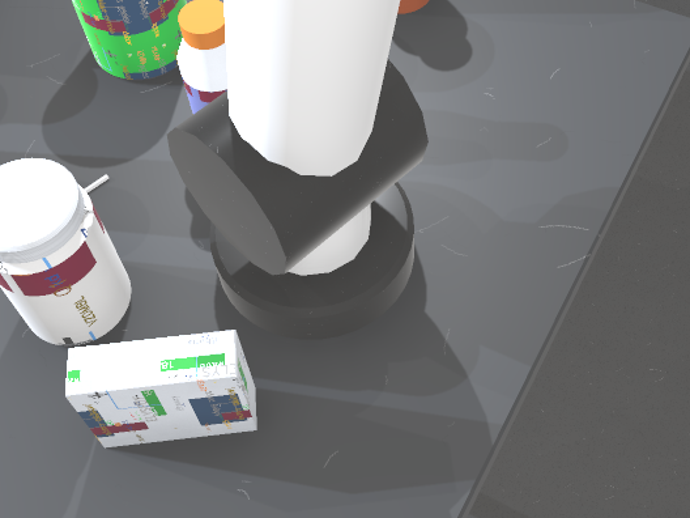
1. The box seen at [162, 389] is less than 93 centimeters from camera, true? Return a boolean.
True
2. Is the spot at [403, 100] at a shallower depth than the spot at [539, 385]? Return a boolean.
True
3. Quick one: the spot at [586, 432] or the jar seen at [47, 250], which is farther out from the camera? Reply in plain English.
I'd go with the spot at [586, 432].
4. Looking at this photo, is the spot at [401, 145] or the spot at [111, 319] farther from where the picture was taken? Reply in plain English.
The spot at [111, 319], I'd say.
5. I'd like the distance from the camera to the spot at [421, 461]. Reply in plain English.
52.1 centimeters from the camera.
